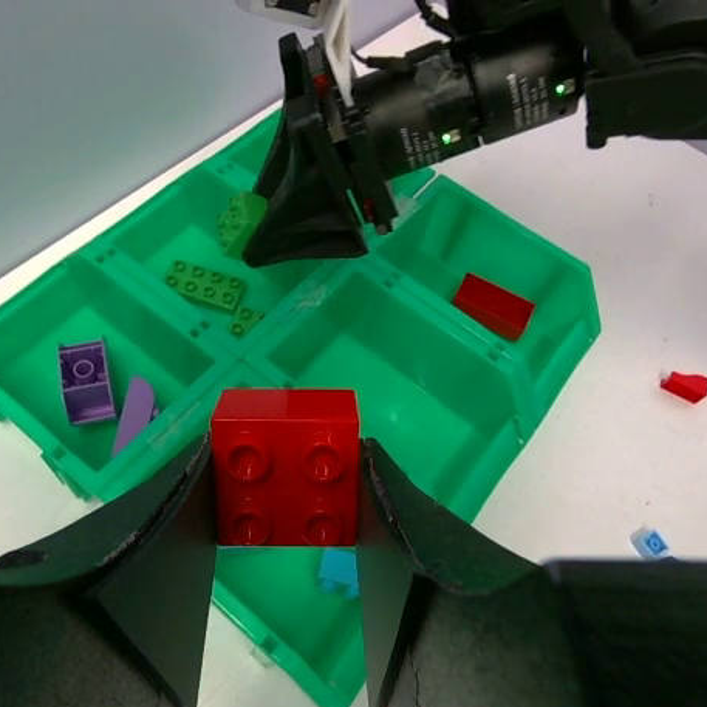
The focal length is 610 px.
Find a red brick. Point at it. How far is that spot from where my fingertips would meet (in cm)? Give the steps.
Where the fingertips would meet: at (287, 447), depth: about 14.9 cm
Red brick: at (495, 305), depth: about 50.5 cm
Ahead = object depth - fingertip depth = 50.5 - 14.9 = 35.6 cm
Right of the fingertips: about 15.9 cm
Down from the fingertips: about -7.6 cm
Distance = sqrt(ahead^2 + right^2 + down^2) = sqrt(35.6^2 + 15.9^2 + (-7.6)^2) = 39.7 cm
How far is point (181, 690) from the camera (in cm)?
9.9
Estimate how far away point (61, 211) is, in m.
0.505
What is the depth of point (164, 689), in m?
0.089
